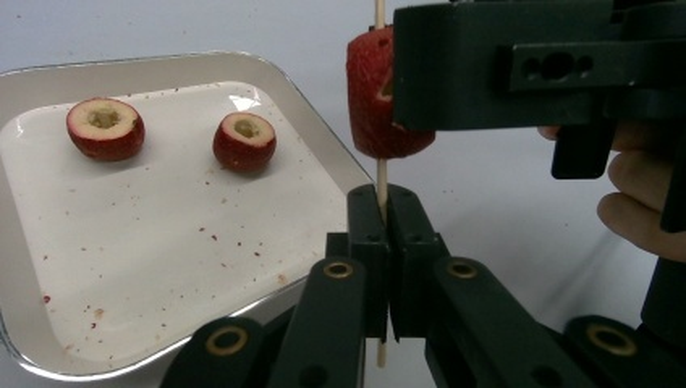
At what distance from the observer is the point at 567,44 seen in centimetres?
6.2

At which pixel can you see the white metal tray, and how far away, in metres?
[319, 122], 0.203 metres

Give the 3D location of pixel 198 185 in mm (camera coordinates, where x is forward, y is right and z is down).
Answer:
(170, -70, -4)

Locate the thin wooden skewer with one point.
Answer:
[382,189]

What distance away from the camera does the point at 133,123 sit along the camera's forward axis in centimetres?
15.8

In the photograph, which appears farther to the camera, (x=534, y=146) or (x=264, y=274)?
(x=534, y=146)

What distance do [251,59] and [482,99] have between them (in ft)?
0.62

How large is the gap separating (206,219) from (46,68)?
0.346ft

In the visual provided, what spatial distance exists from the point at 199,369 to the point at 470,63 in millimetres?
67

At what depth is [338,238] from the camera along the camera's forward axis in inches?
3.48

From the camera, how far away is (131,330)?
4.94 inches

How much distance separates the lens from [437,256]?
74mm

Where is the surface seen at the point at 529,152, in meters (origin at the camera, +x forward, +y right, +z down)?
(0.289, 0.154, -0.034)

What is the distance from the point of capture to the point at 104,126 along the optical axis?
158mm

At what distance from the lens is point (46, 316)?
12.0cm

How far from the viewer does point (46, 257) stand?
0.13 meters

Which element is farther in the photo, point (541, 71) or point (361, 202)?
point (361, 202)

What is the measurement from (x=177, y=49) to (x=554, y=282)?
280 mm

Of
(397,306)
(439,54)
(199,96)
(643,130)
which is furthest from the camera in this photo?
(199,96)
